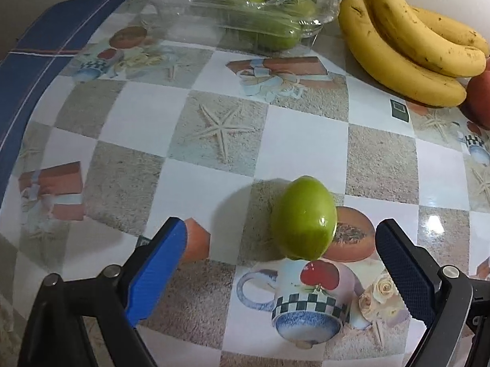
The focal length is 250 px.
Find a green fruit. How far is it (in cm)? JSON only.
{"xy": [303, 217], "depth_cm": 12.9}
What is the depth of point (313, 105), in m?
0.205
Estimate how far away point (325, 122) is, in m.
0.199
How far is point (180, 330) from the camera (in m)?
0.118
